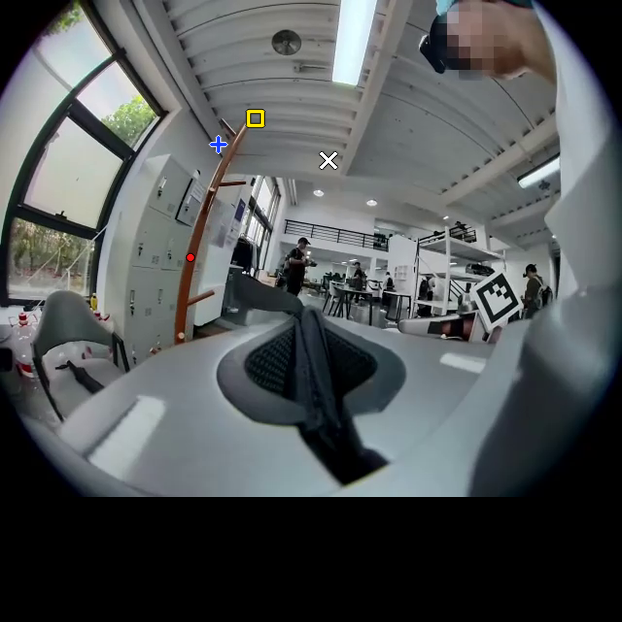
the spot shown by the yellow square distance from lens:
1.45 metres.
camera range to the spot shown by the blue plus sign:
1.65 metres.
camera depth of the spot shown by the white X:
2.05 metres.
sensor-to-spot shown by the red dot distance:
0.37 metres.
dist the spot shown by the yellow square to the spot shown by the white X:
1.18 metres.
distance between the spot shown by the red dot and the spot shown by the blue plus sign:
2.20 metres.
